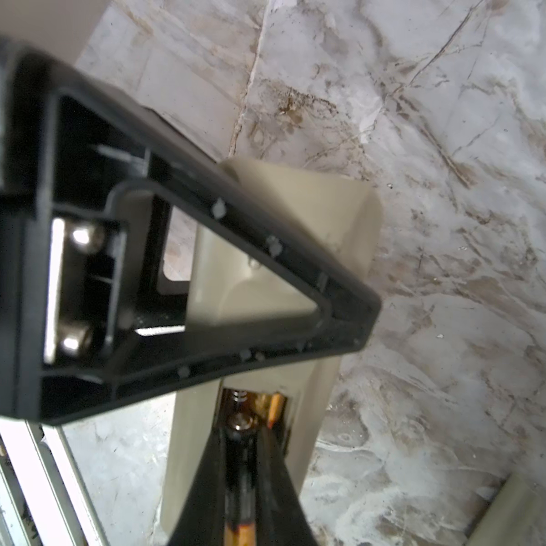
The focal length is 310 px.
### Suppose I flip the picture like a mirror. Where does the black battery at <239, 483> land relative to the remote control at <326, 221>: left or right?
right

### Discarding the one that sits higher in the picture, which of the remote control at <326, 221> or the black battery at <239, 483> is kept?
the black battery

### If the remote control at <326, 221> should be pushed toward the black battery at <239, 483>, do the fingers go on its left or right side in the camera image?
right

